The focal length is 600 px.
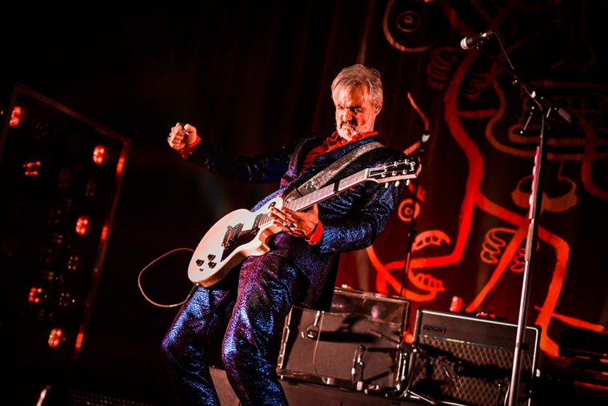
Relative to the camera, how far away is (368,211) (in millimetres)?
2432

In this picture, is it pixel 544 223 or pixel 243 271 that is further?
pixel 544 223

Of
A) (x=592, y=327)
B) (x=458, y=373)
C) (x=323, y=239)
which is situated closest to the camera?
(x=323, y=239)

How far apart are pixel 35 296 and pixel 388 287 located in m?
2.60

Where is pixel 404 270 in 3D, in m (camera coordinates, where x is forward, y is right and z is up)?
(4.59, 0.77, -0.52)

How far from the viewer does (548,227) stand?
4547 millimetres

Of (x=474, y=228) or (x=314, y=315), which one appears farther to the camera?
(x=474, y=228)

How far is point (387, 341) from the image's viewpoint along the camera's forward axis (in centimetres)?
382

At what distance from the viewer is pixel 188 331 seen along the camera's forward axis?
2.48 m

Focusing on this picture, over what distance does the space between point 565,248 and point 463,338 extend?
146cm

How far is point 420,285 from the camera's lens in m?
4.68

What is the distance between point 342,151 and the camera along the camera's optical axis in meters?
2.62

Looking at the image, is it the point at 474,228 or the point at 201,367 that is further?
the point at 474,228

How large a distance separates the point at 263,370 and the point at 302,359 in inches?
68.0

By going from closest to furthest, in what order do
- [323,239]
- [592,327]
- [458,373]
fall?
[323,239] < [458,373] < [592,327]

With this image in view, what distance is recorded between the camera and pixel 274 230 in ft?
7.76

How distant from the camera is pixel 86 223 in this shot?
15.0ft

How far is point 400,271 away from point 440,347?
1.22 meters

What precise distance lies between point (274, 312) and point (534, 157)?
3.18 metres

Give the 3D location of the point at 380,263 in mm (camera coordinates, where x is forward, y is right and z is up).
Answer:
(4785, 611, -480)

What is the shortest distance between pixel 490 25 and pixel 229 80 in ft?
7.39

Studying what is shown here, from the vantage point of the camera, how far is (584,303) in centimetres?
437

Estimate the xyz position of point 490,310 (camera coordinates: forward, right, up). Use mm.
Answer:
(4520, 1411, -810)
